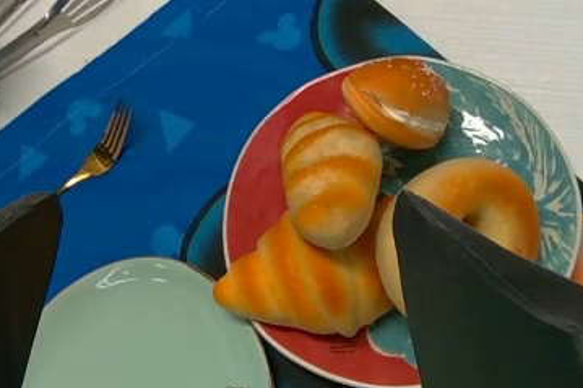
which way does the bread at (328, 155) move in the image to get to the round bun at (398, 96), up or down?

Up.

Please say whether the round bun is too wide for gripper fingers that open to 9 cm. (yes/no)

No.

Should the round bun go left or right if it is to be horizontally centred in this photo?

Left.

